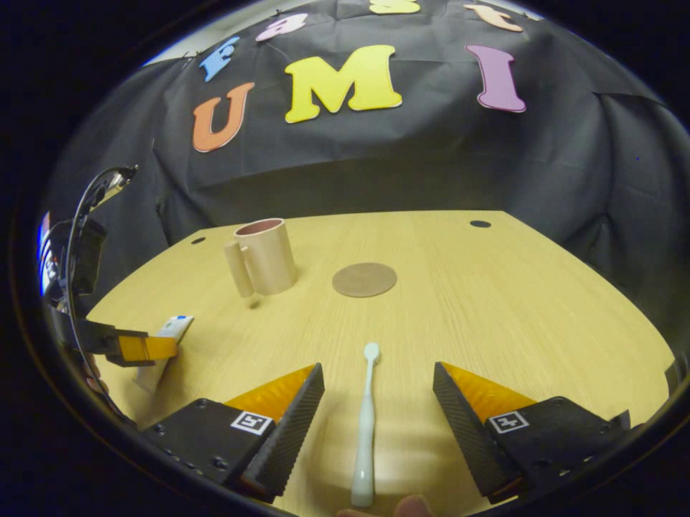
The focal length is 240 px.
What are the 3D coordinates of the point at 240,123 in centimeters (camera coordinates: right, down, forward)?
(-40.2, -54.5, 62.5)

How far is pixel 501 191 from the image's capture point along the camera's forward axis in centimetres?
50.8

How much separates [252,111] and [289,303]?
762 mm

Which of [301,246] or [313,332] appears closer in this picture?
[313,332]

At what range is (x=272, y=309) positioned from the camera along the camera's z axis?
27.5 centimetres

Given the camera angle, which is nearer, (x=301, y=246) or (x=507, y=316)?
(x=507, y=316)

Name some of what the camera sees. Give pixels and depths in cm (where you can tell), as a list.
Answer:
- tube [176,327]
- cup [264,256]: 28.6 cm
- toothbrush [365,424]: 11.8 cm
- coaster [365,280]: 30.9 cm

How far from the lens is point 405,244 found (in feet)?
1.334

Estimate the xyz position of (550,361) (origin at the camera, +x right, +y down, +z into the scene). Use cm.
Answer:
(18.0, 10.7, 12.3)

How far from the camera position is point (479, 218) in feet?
1.658

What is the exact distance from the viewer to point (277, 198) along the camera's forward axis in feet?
2.256

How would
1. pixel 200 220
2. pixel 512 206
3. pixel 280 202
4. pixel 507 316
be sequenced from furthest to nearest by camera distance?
1. pixel 200 220
2. pixel 280 202
3. pixel 512 206
4. pixel 507 316

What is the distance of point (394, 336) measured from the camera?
0.206 metres

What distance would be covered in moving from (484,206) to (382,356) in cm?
57.7

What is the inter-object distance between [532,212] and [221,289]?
792 mm

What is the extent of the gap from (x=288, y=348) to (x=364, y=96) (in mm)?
688

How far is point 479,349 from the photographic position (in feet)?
0.549

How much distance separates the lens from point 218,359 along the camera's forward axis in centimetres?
19.7
